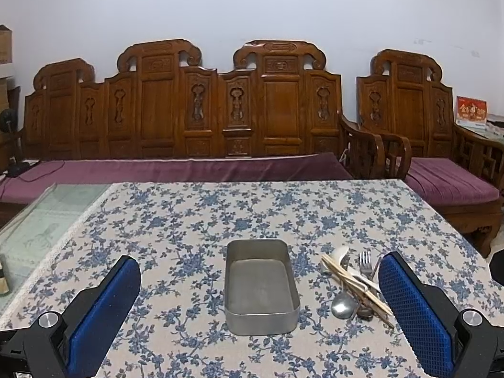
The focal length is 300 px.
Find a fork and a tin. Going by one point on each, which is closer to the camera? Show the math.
Fork: pixel (365, 263), depth ≈ 60.0 cm
Tin: pixel (261, 286), depth ≈ 54.2 cm
Compare the depths: 54.2 < 60.0
Closer to the camera: tin
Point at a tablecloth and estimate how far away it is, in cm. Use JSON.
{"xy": [174, 231], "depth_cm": 72.0}
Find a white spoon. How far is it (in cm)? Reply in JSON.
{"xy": [340, 257], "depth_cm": 58.0}
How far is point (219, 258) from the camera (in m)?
0.624
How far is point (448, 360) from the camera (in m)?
0.056
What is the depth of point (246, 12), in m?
1.507
